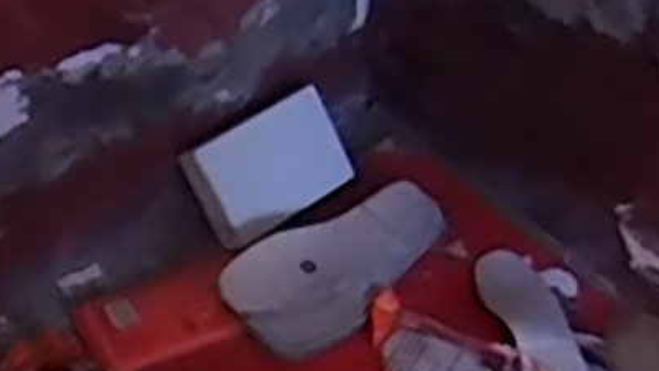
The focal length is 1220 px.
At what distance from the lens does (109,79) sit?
1.031 m

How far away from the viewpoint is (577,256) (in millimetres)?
1186

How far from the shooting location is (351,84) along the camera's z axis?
1.283 m

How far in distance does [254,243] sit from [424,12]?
11.08 inches

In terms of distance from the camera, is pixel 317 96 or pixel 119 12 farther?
pixel 317 96

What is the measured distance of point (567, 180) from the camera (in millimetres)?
1157

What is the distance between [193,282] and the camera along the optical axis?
1118 mm

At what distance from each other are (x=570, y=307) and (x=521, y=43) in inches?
9.87

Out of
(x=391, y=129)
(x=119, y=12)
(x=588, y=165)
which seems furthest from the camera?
(x=391, y=129)

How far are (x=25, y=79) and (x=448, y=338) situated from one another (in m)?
0.442

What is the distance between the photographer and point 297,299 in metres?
1.104

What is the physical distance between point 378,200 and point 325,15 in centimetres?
19.4

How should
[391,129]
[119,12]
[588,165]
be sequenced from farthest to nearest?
1. [391,129]
2. [588,165]
3. [119,12]

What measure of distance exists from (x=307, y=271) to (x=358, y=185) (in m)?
0.129

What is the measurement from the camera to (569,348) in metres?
1.092

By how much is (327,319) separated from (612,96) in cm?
32.1

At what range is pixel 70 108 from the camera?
3.349ft

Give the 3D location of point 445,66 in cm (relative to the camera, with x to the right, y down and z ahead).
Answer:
(11.4, -11.6, 120.1)

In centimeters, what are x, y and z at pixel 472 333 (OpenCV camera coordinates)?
(13.1, 13.6, 111.2)

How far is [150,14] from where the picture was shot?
1.019m

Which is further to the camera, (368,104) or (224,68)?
(368,104)

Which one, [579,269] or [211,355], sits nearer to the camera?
[211,355]

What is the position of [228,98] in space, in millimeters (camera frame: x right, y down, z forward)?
(-97, -83, 1168)
